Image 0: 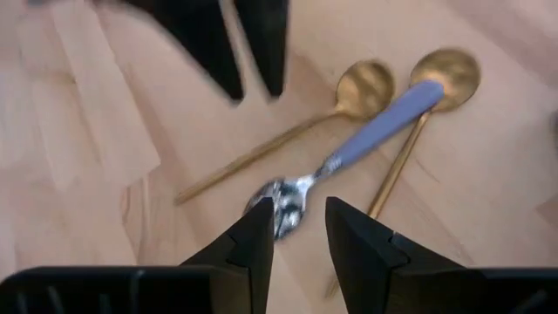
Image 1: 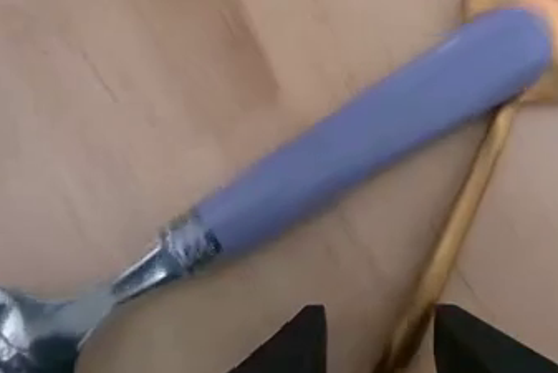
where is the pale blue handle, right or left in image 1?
right
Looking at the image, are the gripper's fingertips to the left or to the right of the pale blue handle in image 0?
left
